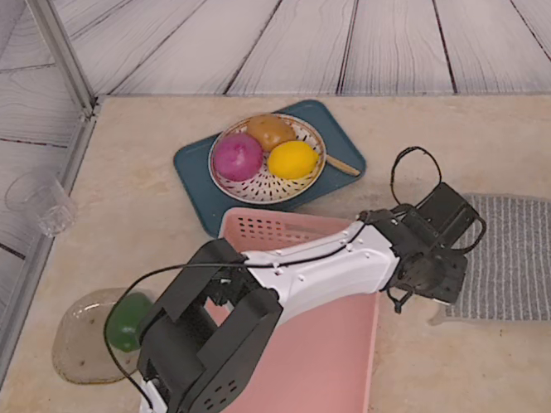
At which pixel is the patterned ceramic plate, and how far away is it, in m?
(263, 188), 1.084 m
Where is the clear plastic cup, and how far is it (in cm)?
(41, 195), 104.8 cm
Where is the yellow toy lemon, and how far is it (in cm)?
(290, 159), 108.3 cm
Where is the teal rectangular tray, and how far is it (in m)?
(335, 143), 1.154 m
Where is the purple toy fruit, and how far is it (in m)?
(236, 156), 1.057 m
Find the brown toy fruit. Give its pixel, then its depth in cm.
(271, 131), 111.0 cm
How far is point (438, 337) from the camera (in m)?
0.922
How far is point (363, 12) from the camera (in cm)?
112.2
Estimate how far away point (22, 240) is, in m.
1.050
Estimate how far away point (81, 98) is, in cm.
124.8
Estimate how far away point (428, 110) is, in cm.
123.0
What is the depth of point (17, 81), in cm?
104.3
